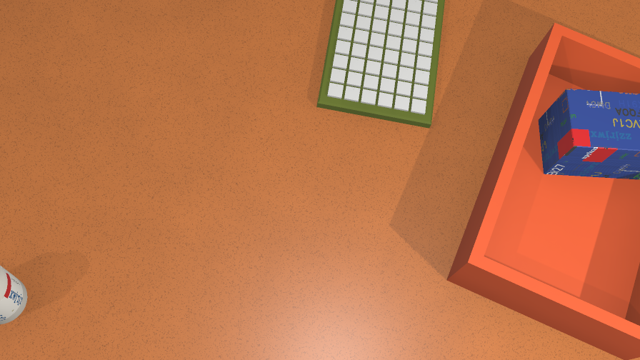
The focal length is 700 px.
Q: How far away from the viewer does pixel column 611, row 192 sit?
A: 78.6 cm
Q: From where this photo was taken, how far away is pixel column 577, row 69?
A: 80.7 cm
Q: distance from pixel column 411, row 11 to pixel column 243, row 193?
A: 30.0 cm
